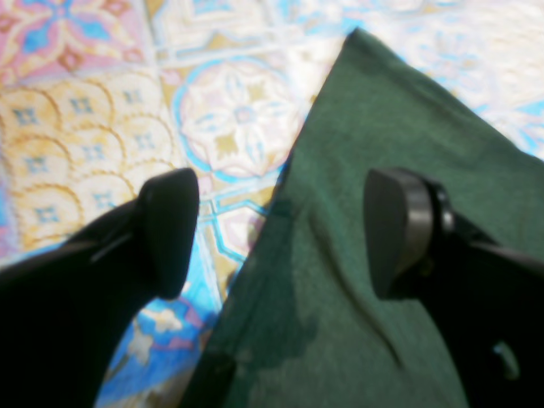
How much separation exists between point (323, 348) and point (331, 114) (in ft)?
0.518

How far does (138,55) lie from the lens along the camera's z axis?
199 millimetres

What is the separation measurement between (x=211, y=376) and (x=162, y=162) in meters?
0.129

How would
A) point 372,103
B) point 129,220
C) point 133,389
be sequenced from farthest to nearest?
point 372,103 > point 133,389 > point 129,220

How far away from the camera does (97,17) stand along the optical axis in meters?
0.198

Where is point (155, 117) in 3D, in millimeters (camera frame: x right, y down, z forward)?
(-71, -53, 195)

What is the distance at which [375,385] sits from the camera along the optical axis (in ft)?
0.644

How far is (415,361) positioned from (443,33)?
0.259 metres

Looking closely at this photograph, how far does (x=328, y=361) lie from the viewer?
0.630 feet

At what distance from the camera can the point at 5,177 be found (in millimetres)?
177

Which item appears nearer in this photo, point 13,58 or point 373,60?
point 13,58

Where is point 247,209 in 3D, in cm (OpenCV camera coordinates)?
(-1.5, 0.3, 19.8)

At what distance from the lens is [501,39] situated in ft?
0.853

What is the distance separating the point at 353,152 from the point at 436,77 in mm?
102

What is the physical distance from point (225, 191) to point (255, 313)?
0.077 m

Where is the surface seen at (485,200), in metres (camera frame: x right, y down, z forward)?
(0.170, -0.003, 0.233)

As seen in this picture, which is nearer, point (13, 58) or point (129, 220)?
point (129, 220)

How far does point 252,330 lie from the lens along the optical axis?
0.604 feet

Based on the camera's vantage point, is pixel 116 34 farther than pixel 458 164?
No

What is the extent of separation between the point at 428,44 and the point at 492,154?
104 millimetres

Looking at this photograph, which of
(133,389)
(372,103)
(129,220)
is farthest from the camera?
(372,103)

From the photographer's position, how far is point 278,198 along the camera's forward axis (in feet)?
0.661

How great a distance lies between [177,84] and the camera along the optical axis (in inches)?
7.89
